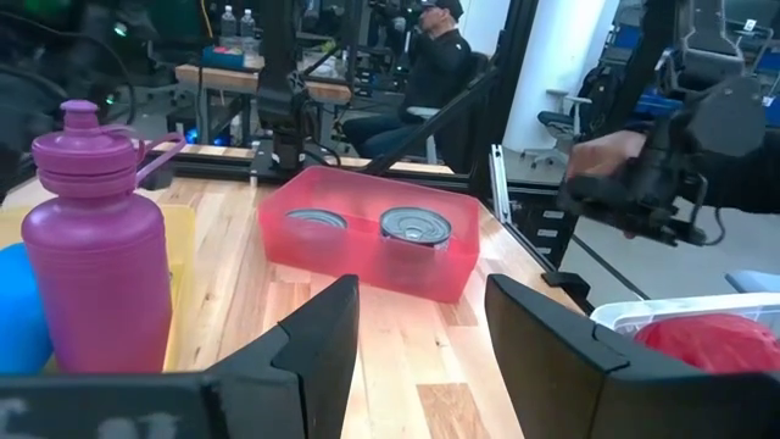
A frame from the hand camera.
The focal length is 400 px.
gripper tip distance to the can lid at 412,224:
352 millimetres
forward distance from the jaw tips along the gripper's axis to the bottle at 93,231:
102 millimetres
the bottle at 93,231 horizontal offset from tool tip:
174 millimetres to the left
